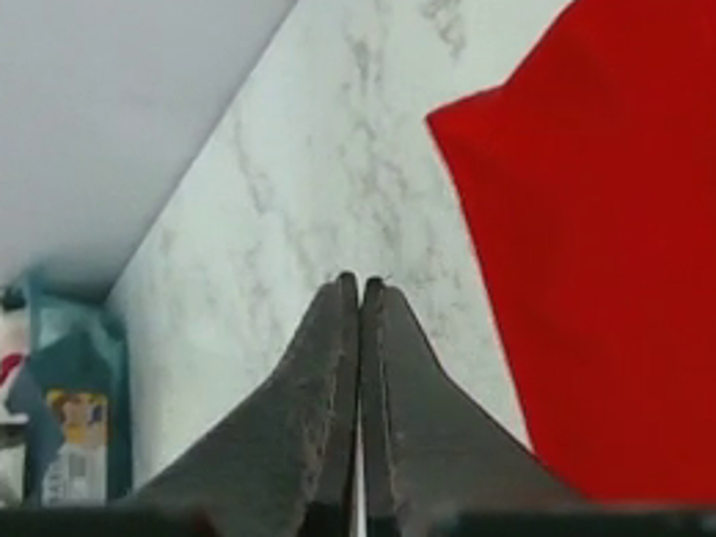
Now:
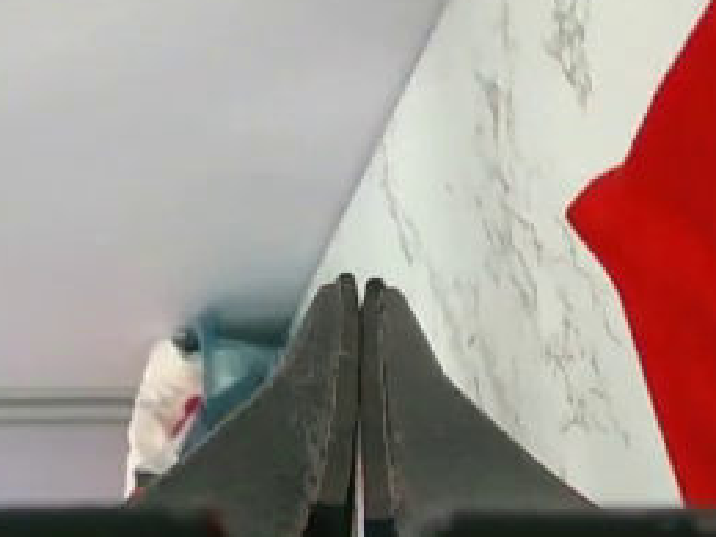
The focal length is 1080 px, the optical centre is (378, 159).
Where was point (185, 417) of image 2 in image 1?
[4, 376]
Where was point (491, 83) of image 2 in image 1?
[360, 44]
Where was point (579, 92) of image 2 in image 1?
[452, 48]
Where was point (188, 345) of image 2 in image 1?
[9, 303]
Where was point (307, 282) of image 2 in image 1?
[139, 237]
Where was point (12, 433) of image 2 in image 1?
out of view
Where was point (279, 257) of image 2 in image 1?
[112, 213]
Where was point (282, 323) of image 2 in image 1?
[107, 280]
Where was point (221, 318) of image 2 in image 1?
[46, 275]
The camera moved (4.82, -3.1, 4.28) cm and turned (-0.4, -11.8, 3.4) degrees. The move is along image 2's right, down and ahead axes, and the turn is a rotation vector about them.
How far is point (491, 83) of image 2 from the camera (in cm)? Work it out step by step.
In image 1: (360, 44)
Lens distortion: small
Without the rotation = (360, 44) rotated by (0.4, 11.8, -3.4) degrees = (578, 29)
Disparity in x = 578 - 491 = 87 px
Pixels from centre = 578 - 378 = 200 px
Depth = (focal length * move right - pixels from centre * move ahead) / disparity = (1080 * 4.82 - 200 * 4.28) / 87 = (5205.6 - 856) / 87 = 4349.6 / 87 = 50.0 cm
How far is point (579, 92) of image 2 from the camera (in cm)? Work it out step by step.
In image 1: (452, 48)
Lens distortion: small
Without the rotation = (452, 48) rotated by (0.4, 11.8, -3.4) degrees = (675, 25)
Disparity in x = 675 - 579 = 96 px
Pixels from centre = 675 - 378 = 297 px
Depth = (focal length * move right - pixels from centre * move ahead) / disparity = (1080 * 4.82 - 297 * 4.28) / 96 = (5205.6 - 1271.16) / 96 = 3934.44 / 96 = 41.0 cm
